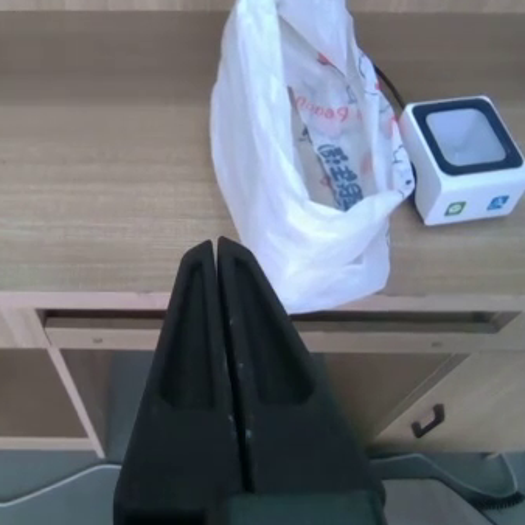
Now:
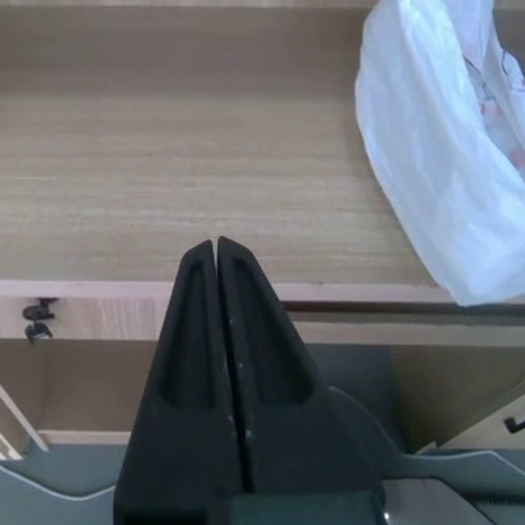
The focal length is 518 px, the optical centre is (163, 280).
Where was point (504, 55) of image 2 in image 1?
[361, 57]
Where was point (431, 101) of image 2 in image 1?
[245, 108]
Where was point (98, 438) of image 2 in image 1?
[22, 444]
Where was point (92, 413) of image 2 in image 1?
[13, 419]
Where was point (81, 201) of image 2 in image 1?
out of view
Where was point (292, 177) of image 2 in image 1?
[144, 184]
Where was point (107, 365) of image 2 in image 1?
[33, 370]
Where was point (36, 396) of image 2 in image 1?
out of view
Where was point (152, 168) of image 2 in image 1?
[4, 176]
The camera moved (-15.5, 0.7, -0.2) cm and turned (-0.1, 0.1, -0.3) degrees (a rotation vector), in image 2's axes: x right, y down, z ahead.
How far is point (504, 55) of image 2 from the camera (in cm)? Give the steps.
Same point in image 1: (361, 57)
Lens distortion: small
Without the rotation = (361, 57) rotated by (0.1, -0.1, 0.3) degrees = (361, 57)
Parallax in x = 361 - 504 = -143 px
Pixels from centre = 361 - 163 = 198 px
Depth = (focal length * move right - pixels from centre * move ahead) / parallax = (518 * (-15.5) - 198 * (-0.2)) / (-143) = (-8029 - (-39.6)) / (-143) = -7989.4 / (-143) = 55.9 cm
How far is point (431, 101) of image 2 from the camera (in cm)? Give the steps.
Same point in image 1: (245, 108)
Lens distortion: small
Without the rotation = (245, 108) rotated by (0.1, -0.1, 0.3) degrees = (245, 107)
Parallax in x = 245 - 431 = -186 px
Pixels from centre = 245 - 163 = 82 px
Depth = (focal length * move right - pixels from centre * move ahead) / parallax = (518 * (-15.5) - 82 * (-0.2)) / (-186) = (-8029 - (-16.4)) / (-186) = -8012.6 / (-186) = 43.1 cm
